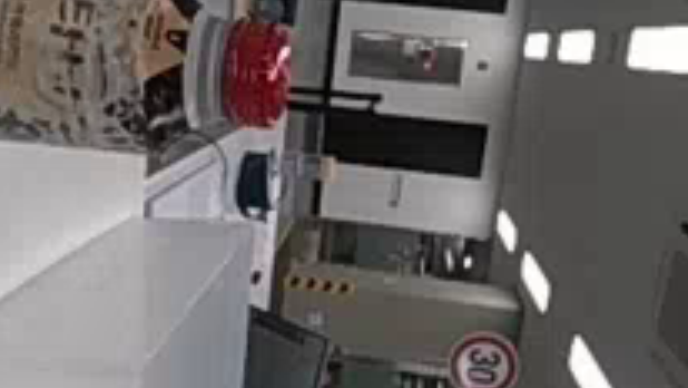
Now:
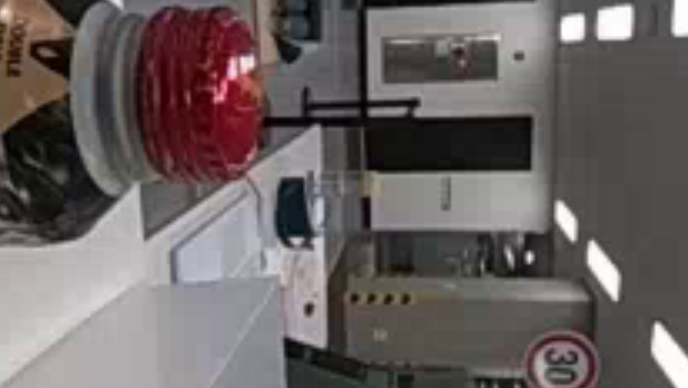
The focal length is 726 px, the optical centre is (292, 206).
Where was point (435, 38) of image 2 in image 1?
[404, 37]
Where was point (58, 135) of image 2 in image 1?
[174, 87]
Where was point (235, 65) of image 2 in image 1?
[280, 58]
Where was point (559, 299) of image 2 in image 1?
[490, 304]
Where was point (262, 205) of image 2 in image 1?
[227, 174]
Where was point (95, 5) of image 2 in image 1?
[199, 10]
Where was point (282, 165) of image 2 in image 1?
[248, 140]
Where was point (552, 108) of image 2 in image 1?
[508, 121]
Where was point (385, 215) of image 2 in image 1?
[334, 204]
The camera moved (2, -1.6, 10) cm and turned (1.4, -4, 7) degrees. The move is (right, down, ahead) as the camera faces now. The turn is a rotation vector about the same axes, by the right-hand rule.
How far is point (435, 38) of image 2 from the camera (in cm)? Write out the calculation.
Match in image 1: (404, 37)
Lens distortion: small
Corrected for the turn = (404, 37) rotated by (-1.4, 4, -7) degrees = (435, 38)
Shift in x = 435 - 435 = 0 px, too small to triangulate
Depth by eye ≈ 718.4 cm
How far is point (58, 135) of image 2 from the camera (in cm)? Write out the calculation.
Match in image 1: (174, 87)
Lens distortion: small
Corrected for the turn = (174, 87) rotated by (-1.4, 4, -7) degrees = (213, 118)
Shift in x = 213 - 58 = 155 px
Pixels from centre = 213 - 292 = -79 px
Depth = (focal length · move right - pixels from centre · move ahead) / shift = (726 · 2 - (-79) · 10) / 155 = (1452 - (-790)) / 155 = 2242 / 155 = 14.5 cm
